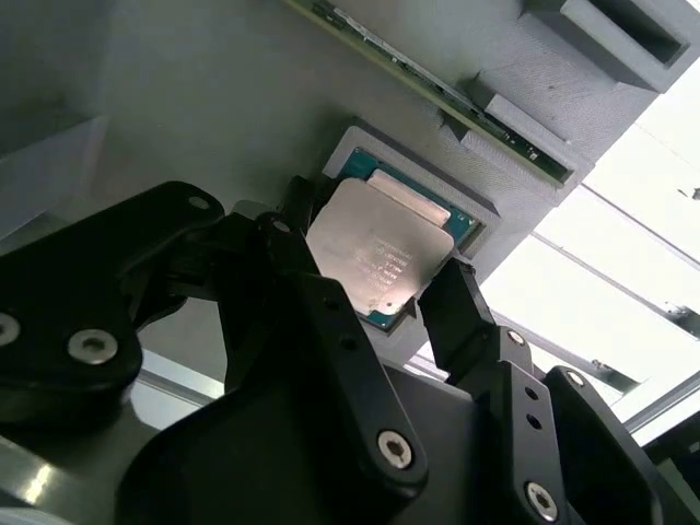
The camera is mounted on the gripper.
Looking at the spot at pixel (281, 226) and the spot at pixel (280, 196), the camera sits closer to the spot at pixel (281, 226).
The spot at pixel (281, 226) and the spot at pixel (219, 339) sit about 0.09 m from each other.
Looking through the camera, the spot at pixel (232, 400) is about 0.07 m away.
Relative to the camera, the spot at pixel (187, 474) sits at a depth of 0.05 m.
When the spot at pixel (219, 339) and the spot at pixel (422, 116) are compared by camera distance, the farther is the spot at pixel (219, 339).
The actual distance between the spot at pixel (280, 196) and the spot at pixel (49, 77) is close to 0.08 m.
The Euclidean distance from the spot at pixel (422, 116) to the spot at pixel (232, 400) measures 0.10 m.
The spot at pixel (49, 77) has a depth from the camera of 0.13 m.
